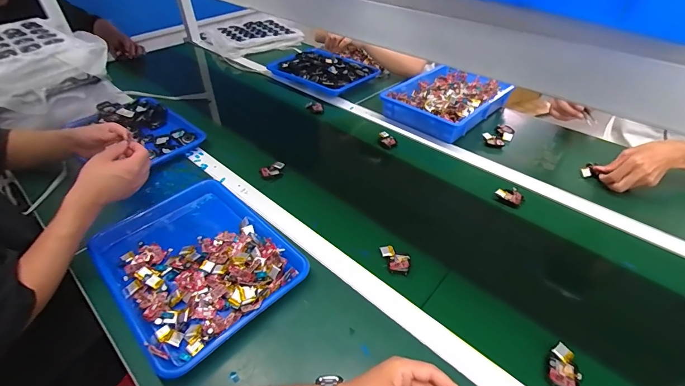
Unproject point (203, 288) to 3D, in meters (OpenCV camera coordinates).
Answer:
(-0.212, 0.145, 0.515)

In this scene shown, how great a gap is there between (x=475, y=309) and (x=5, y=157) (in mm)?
966

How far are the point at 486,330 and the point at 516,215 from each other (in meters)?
0.279

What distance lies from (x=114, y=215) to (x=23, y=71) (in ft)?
1.627

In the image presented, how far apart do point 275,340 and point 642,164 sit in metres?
0.742

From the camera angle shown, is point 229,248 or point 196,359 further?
point 229,248

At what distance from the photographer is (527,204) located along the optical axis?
68.0cm

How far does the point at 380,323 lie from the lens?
1.623 feet

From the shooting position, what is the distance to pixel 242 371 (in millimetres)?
446

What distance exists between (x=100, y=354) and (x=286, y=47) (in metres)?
1.131

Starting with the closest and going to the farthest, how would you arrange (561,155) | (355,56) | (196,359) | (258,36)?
(196,359) < (561,155) < (355,56) < (258,36)

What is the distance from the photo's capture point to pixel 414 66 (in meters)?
1.089

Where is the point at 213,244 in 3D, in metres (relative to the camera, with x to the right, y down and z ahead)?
(-0.220, 0.088, 0.577)

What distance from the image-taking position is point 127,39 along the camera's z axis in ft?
3.934

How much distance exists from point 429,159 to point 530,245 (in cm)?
28.0

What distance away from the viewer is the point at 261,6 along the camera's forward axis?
0.482 metres

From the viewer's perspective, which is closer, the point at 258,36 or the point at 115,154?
the point at 115,154

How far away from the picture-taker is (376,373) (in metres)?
0.379

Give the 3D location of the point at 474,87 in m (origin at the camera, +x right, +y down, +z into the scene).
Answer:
(0.393, -0.315, 1.011)

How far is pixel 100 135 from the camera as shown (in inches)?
26.00

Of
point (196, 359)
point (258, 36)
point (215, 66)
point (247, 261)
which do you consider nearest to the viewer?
point (196, 359)

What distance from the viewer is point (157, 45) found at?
1735mm

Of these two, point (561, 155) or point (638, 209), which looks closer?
point (638, 209)
